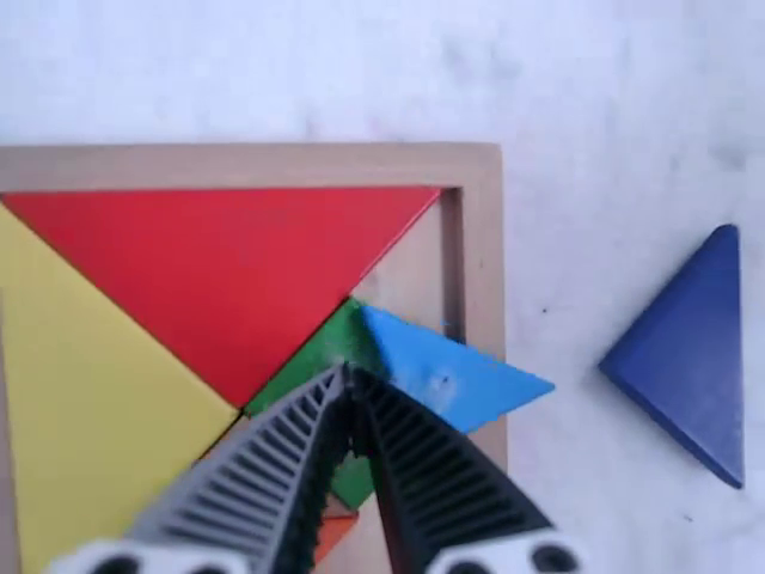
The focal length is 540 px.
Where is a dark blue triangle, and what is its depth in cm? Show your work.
Location: (687, 352)
Opposite edges: (601, 359), (741, 356)
Span in the image = sqrt((741 - 601)^2 + (359 - 356)^2) = 140 px
Physical span: about 3.3 cm
Distance from the camera = focal length * physical span / span in the image = 540 * 3.3 / 140 = 12.7 cm
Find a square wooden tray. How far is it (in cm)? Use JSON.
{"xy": [478, 168], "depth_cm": 12.4}
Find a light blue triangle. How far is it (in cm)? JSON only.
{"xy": [448, 377], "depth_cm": 11.8}
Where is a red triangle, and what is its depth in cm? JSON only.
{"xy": [228, 269], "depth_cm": 12.0}
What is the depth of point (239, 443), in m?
0.098
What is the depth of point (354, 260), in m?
0.122
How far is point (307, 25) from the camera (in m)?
0.127
